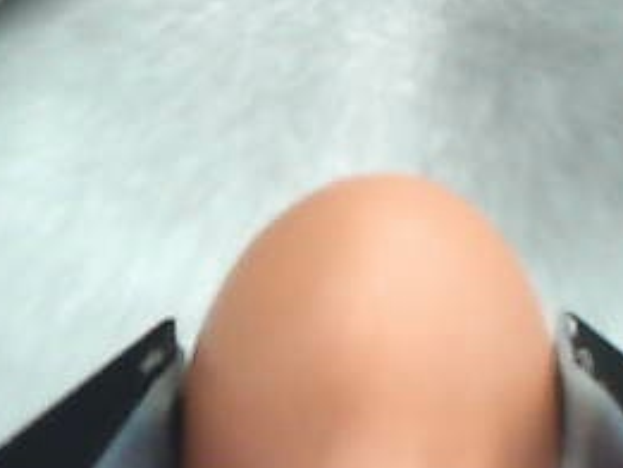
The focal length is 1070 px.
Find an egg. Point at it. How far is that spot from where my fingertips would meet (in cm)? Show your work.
Where the fingertips would meet: pixel (368, 347), depth: about 13.4 cm
Egg: pixel (368, 392), depth: about 10.4 cm
Forward = object depth - fingertip depth = 10.4 - 13.4 = -3.0 cm
Right of the fingertips: about 0.0 cm
Down from the fingertips: about -0.1 cm
Straight-line distance = sqrt(forward^2 + right^2 + down^2) = sqrt((-3.0)^2 + 0.0^2 + (-0.1)^2) = 3.0 cm
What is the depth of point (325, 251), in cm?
11.4
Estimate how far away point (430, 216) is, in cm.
12.0
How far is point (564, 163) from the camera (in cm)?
20.2
